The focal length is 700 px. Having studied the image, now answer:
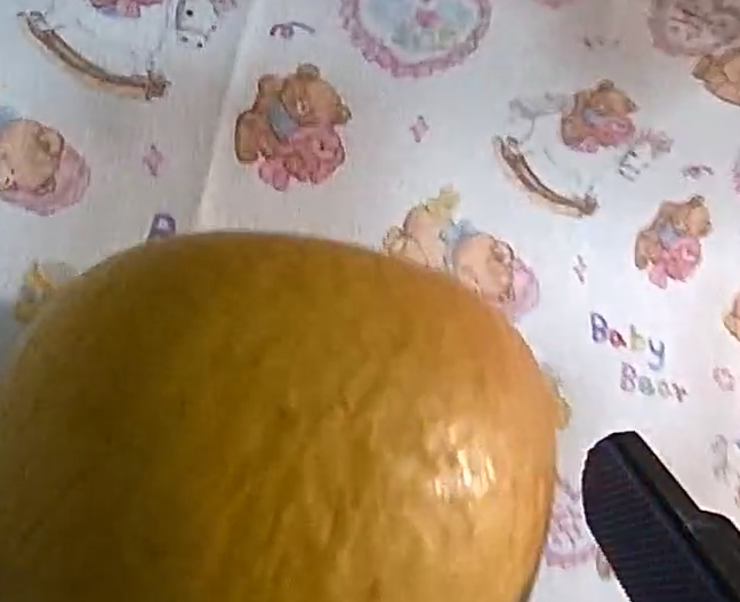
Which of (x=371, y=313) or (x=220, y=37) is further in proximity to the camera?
(x=220, y=37)

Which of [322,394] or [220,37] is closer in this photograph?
[322,394]

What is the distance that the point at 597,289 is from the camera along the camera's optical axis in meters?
0.216

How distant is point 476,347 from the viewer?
0.269 feet

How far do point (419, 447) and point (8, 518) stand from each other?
46 mm

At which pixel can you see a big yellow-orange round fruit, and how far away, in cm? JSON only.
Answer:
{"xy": [266, 497], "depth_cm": 6.5}

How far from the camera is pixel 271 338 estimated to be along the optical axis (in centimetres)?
7.2

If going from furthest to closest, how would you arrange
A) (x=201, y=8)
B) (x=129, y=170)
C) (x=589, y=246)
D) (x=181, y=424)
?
(x=589, y=246) > (x=129, y=170) > (x=201, y=8) > (x=181, y=424)

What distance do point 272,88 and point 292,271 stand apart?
0.109m

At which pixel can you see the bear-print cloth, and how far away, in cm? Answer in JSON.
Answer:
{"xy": [289, 40], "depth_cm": 16.4}

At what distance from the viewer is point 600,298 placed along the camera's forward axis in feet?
0.705

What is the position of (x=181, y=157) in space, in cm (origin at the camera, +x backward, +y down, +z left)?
(-17.8, -3.8, 5.0)

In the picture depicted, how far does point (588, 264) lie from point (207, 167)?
12.1 centimetres

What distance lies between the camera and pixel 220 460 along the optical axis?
6.6cm

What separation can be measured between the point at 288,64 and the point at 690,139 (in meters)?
0.119

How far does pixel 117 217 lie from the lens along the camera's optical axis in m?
0.171

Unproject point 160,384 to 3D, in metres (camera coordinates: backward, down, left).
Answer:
(-0.069, 0.009, 0.021)

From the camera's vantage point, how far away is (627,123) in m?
0.184

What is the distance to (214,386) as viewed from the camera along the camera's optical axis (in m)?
0.068
